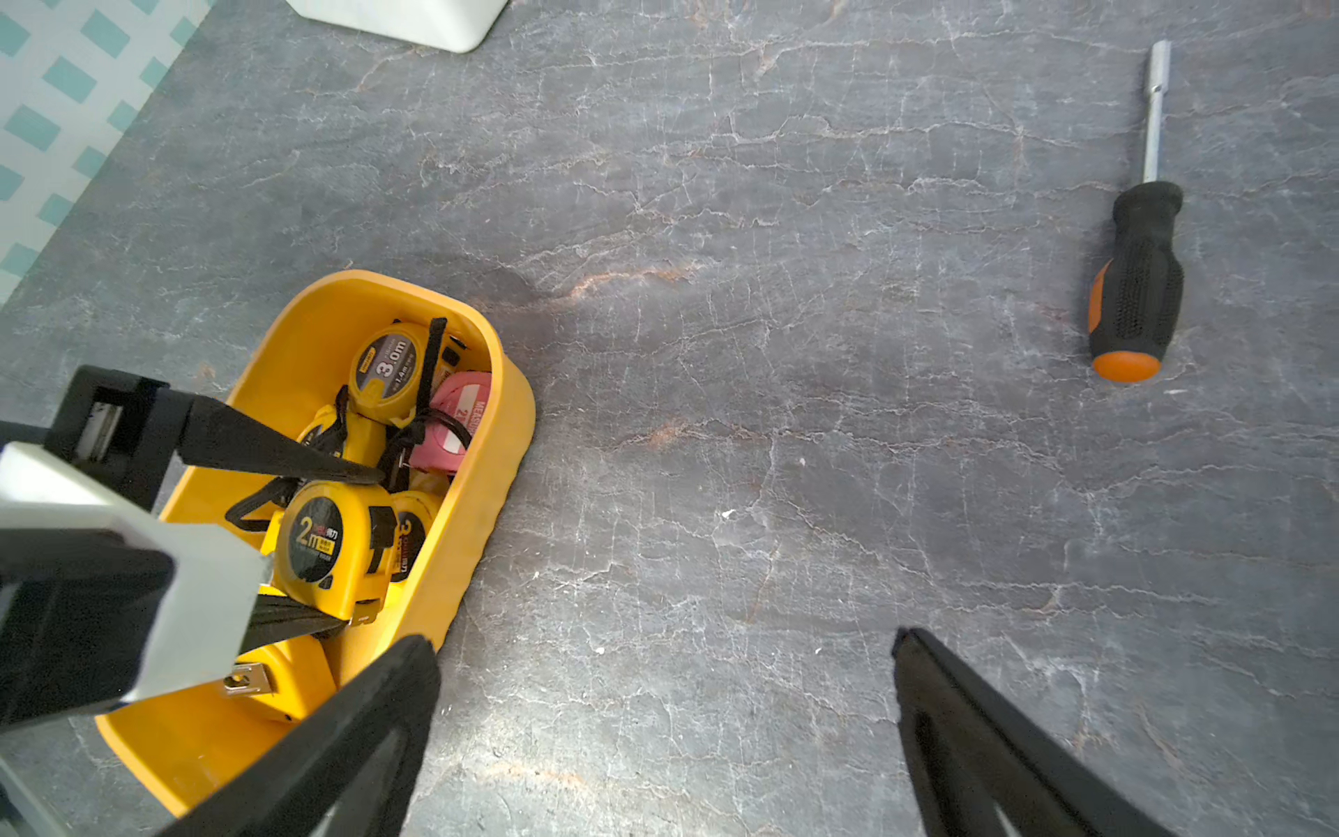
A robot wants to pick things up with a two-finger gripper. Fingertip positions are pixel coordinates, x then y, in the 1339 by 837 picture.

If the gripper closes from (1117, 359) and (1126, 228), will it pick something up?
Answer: No

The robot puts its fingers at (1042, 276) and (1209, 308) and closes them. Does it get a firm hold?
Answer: Yes

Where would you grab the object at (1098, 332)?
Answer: [[1062, 279], [1186, 300]]

